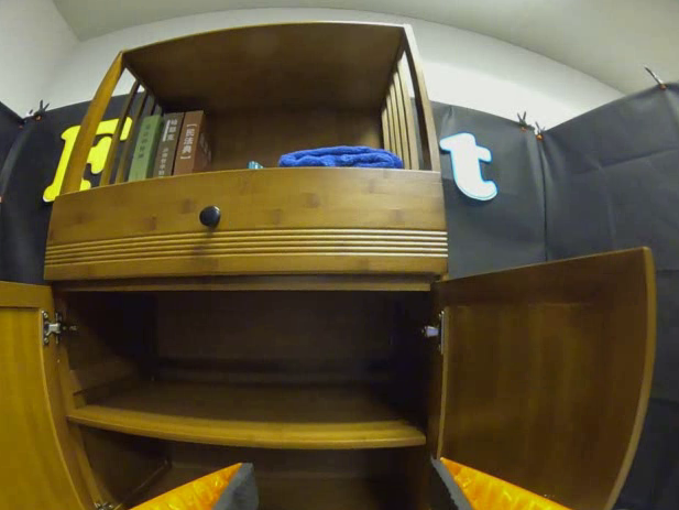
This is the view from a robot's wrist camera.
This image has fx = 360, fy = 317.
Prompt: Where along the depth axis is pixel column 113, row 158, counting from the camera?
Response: Approximately 22.9 in.

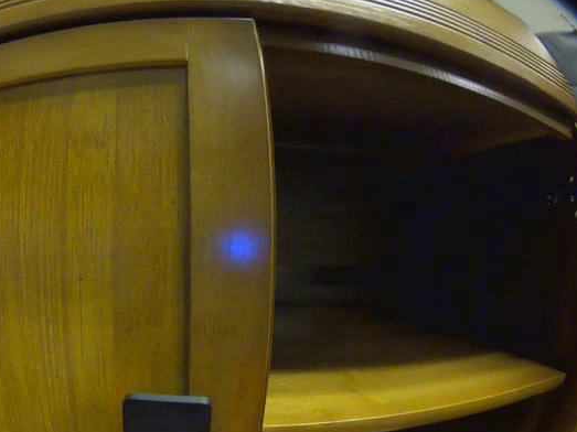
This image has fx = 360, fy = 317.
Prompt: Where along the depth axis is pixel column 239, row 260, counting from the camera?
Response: Approximately 5.5 in.

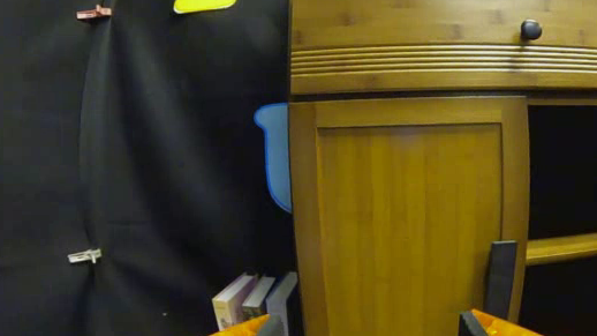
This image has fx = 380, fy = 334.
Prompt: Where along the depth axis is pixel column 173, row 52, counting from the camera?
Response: Approximately 35.9 in.

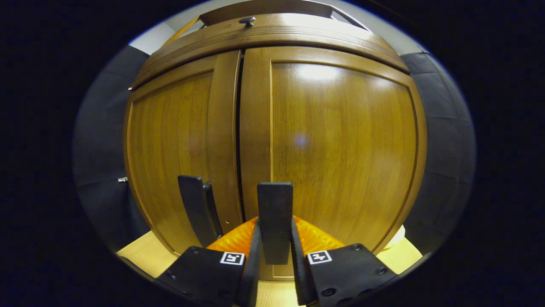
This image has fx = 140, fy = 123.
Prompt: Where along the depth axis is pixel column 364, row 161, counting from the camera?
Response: Approximately 5.2 in.

